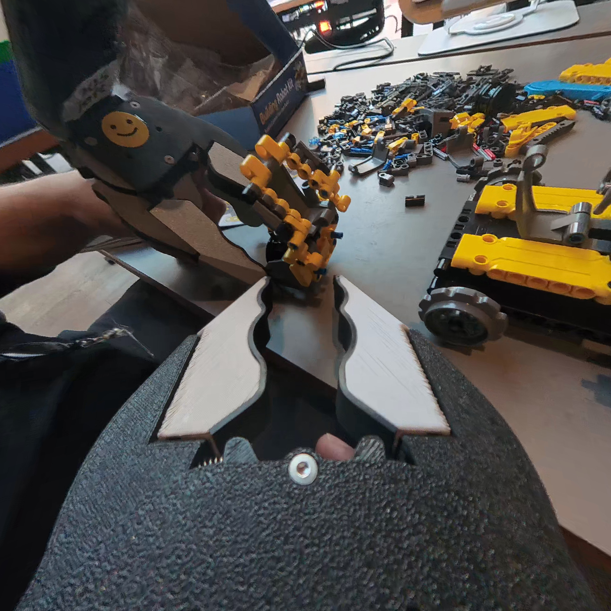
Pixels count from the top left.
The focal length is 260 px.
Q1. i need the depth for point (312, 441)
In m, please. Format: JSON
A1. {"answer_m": 0.143}

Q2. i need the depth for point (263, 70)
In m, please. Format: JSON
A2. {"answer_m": 0.385}

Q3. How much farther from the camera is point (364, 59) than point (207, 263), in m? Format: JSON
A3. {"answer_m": 0.353}

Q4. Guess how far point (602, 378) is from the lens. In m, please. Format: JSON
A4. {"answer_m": 0.121}

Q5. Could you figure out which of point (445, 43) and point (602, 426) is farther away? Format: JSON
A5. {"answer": "point (445, 43)"}

